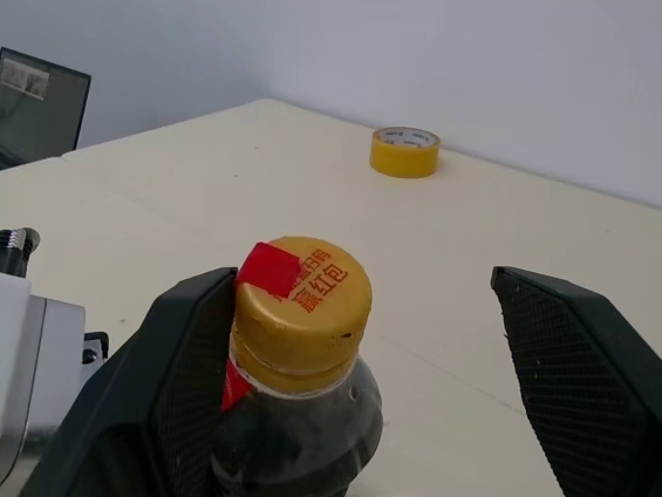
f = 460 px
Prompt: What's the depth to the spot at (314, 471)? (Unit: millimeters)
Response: 111

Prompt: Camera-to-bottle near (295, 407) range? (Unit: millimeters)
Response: 105

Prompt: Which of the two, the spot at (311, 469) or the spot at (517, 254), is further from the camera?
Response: spot at (517, 254)

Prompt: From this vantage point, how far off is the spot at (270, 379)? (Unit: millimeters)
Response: 98

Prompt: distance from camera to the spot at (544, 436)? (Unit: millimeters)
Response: 84

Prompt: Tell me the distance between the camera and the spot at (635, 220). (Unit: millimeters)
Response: 499

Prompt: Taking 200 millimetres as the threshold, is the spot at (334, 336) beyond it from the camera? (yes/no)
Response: no

